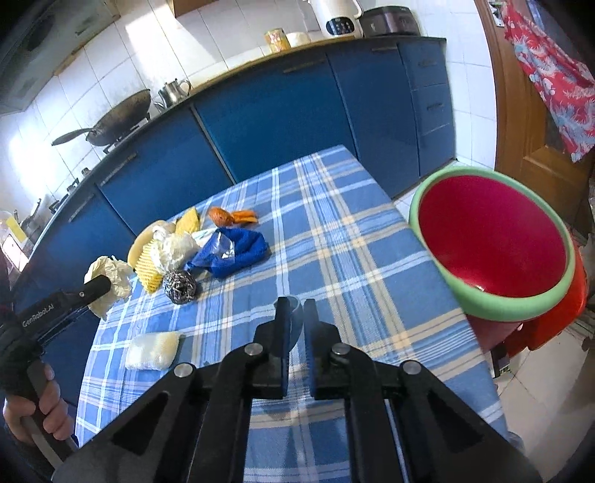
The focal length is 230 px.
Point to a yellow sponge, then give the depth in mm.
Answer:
(153, 351), 194 mm

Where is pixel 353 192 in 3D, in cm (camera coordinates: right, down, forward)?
(7.7, -7.3, 29.7)

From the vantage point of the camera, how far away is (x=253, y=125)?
615mm

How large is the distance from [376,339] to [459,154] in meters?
1.458

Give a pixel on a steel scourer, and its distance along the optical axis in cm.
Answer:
[180, 286], 24.3 cm

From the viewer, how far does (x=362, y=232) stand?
0.791 ft

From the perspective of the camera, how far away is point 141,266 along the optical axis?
0.330 metres

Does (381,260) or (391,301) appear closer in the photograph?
(391,301)

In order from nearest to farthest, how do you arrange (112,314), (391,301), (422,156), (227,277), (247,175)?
(391,301) → (227,277) → (112,314) → (247,175) → (422,156)

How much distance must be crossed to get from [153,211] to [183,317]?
52.5 cm

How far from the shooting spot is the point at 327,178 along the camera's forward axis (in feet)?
1.143

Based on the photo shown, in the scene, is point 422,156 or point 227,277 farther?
point 422,156

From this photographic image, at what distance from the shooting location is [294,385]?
0.153m

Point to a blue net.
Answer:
(238, 251)

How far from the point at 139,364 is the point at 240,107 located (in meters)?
0.662

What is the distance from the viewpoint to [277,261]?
0.848ft

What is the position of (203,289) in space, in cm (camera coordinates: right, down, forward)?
(-11.8, 5.6, 27.0)

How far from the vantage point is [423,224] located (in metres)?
0.280

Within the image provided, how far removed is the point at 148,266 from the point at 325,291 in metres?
0.297

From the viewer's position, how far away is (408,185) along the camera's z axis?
1.046m
